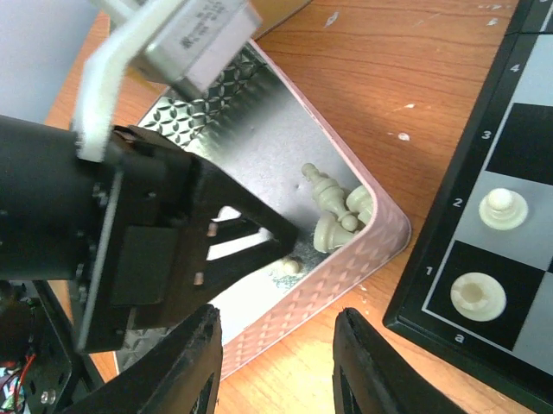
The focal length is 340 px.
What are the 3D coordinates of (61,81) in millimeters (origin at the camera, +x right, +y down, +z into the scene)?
(-347, -201, 541)

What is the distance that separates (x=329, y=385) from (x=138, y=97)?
32.4cm

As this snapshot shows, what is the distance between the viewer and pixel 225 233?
187mm

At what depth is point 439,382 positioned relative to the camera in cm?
14.3

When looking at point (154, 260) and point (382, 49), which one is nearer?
point (154, 260)

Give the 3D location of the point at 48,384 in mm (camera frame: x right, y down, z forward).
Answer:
(-205, 162, 302)

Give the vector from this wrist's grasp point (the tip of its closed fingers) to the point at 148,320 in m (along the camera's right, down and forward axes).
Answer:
(-0.046, 0.008, 0.022)

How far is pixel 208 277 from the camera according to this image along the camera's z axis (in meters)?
0.142

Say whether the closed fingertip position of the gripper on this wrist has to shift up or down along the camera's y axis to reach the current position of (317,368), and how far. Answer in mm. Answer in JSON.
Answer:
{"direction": "down", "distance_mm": 52}

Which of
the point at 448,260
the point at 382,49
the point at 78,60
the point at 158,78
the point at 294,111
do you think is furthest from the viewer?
the point at 78,60

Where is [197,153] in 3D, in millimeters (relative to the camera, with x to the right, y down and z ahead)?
(-63, -42, 269)

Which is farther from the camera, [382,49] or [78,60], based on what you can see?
[78,60]

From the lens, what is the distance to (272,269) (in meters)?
0.203

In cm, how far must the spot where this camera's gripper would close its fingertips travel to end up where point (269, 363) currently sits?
11.1

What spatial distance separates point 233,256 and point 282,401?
0.088 m

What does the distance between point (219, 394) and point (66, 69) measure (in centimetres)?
56.4

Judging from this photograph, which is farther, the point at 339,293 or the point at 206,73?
the point at 339,293

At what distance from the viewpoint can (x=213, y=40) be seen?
0.111 metres

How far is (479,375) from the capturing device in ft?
0.406

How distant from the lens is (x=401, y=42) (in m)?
0.197

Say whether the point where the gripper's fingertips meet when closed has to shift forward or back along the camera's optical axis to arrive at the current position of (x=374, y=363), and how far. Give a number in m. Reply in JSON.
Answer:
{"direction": "back", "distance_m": 0.034}

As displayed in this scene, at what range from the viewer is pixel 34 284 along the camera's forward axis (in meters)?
0.369

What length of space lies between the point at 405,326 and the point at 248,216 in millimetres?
81

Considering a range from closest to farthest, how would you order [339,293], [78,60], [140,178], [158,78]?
[140,178] → [158,78] → [339,293] → [78,60]

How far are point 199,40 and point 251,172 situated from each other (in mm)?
129

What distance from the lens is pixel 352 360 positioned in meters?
0.074

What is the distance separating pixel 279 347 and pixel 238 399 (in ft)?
0.138
